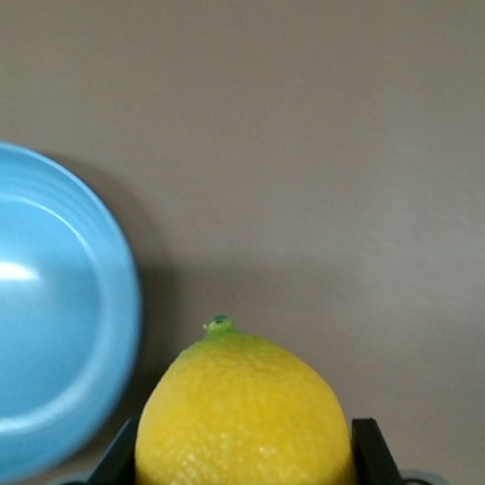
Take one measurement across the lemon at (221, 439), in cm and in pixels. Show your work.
Real size ≈ 5.6 cm
Endpoints: (137, 439), (349, 439)
Size in the image = 349 - 137 = 212 px
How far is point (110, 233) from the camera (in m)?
0.29
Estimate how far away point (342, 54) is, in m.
0.31
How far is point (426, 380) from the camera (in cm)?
30.2
